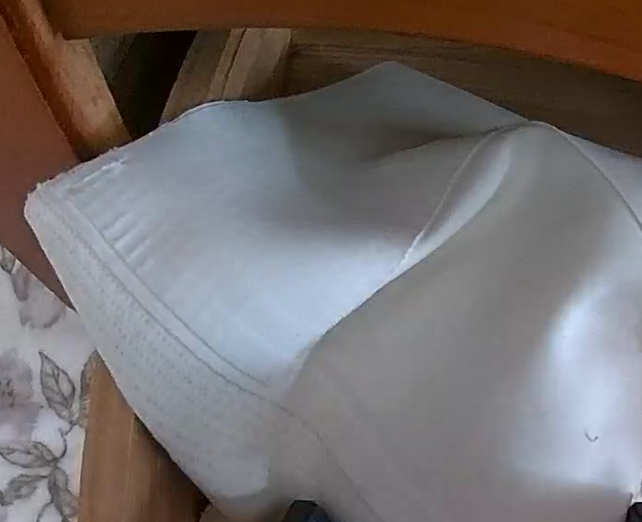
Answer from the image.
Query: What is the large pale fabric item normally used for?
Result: It looks like a piece of clothing, which is normally worn on the body.
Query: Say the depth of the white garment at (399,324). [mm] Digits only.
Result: 100
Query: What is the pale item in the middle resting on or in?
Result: It is lying in or on a brown wooden frame.
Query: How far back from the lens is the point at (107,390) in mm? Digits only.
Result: 96
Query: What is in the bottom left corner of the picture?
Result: white fabric with a grey floral print
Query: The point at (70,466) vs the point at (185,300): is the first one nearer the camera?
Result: no
